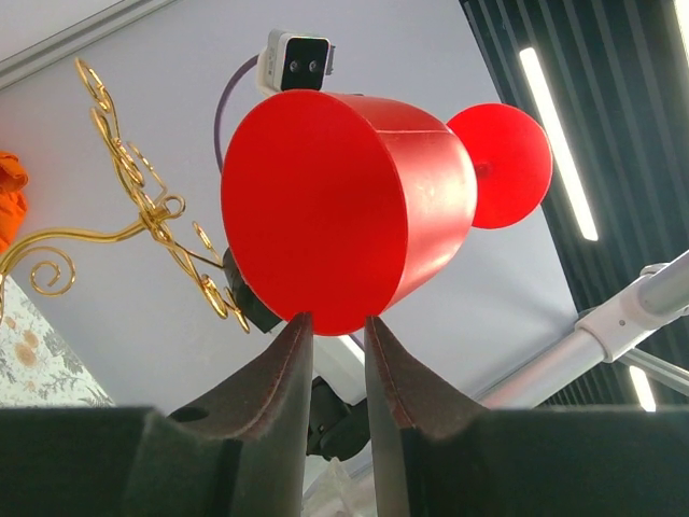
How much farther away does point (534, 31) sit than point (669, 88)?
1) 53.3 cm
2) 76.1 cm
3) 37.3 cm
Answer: 1
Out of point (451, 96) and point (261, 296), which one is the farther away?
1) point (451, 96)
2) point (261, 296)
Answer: 1
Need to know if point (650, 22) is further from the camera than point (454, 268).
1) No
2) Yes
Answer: 2
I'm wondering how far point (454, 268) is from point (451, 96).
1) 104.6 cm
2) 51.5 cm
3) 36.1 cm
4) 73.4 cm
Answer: 3
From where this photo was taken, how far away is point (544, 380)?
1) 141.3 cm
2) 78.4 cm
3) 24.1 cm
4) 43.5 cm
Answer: 3
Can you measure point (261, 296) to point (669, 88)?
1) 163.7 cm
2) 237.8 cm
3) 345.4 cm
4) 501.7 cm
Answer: 2
